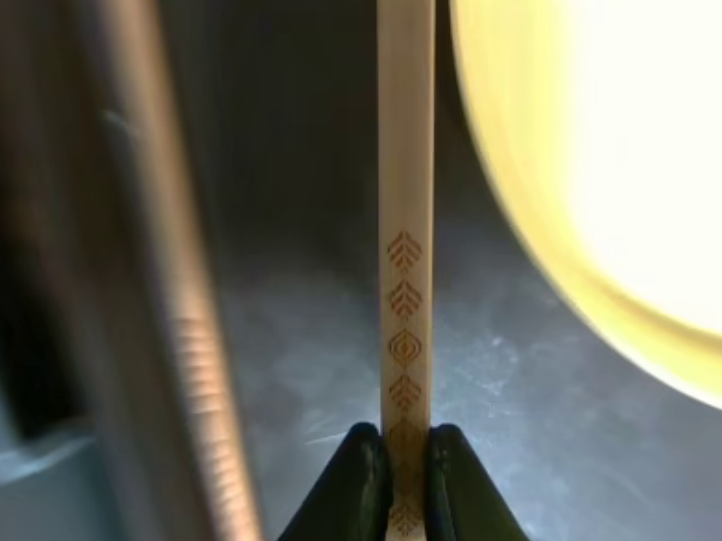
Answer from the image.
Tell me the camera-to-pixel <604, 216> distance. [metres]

0.135 m

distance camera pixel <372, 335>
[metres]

0.141 m

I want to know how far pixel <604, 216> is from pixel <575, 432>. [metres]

0.053 m

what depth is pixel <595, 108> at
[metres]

0.131 m

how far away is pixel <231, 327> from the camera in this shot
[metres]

0.142 m

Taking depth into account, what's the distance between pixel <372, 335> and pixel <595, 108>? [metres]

0.073 m

